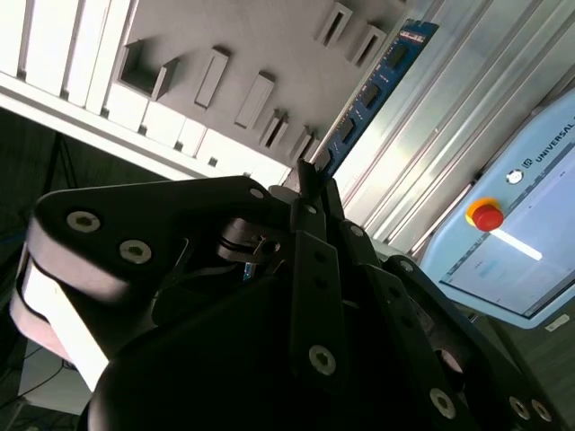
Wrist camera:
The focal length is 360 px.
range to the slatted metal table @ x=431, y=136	15.0 inches
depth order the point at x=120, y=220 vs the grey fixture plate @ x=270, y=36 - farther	the grey fixture plate @ x=270, y=36
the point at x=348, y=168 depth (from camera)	15.7 inches
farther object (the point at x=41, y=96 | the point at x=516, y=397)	the point at x=41, y=96
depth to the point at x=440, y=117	14.6 inches
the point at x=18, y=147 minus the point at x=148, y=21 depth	34.6 inches
